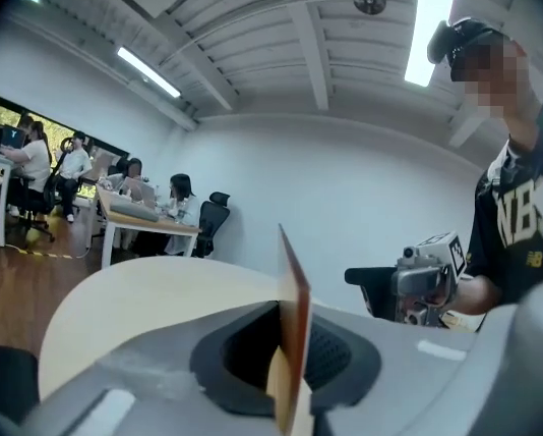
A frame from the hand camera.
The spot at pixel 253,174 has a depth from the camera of 202 cm.
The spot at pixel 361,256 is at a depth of 138 cm.
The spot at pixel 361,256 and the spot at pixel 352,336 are 160 cm apart.
